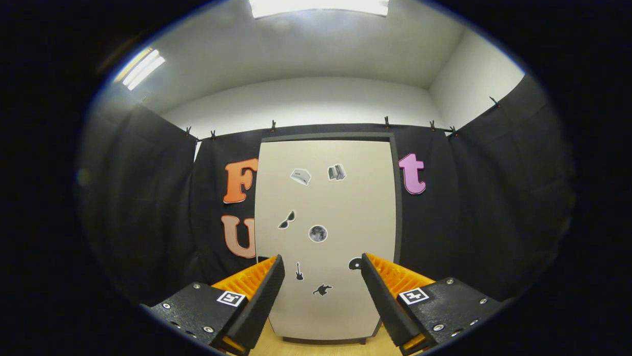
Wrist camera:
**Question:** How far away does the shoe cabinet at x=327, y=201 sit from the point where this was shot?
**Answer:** 311 millimetres

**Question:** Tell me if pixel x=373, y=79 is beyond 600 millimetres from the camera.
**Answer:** Yes

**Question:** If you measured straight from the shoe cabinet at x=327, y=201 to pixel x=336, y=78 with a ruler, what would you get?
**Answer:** 1659 millimetres

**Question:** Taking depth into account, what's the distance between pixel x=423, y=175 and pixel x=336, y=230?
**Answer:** 796 millimetres

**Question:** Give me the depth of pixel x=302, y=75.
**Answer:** 1447 millimetres

